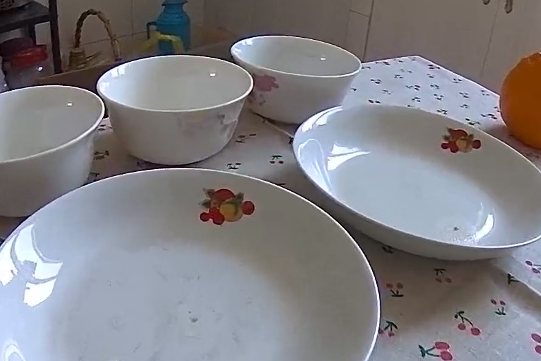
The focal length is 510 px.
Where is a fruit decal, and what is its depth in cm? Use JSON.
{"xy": [222, 207], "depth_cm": 29.0}
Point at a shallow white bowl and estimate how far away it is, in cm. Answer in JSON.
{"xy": [157, 126], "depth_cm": 31.1}
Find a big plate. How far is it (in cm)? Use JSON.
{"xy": [191, 278], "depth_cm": 26.1}
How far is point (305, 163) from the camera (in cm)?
32.0
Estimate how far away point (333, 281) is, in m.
0.247
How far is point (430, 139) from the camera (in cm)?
39.7
